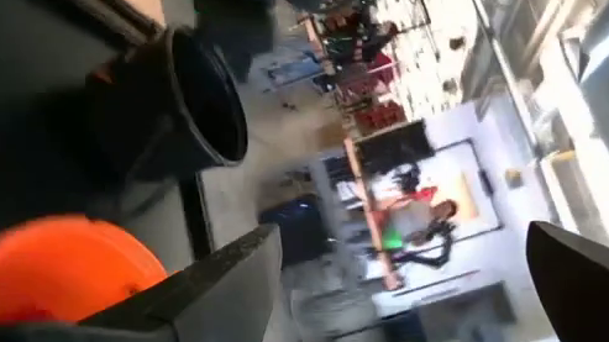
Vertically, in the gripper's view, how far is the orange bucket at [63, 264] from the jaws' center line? 9.2 cm down
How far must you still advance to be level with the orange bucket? ~12.5 cm
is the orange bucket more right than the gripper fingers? no
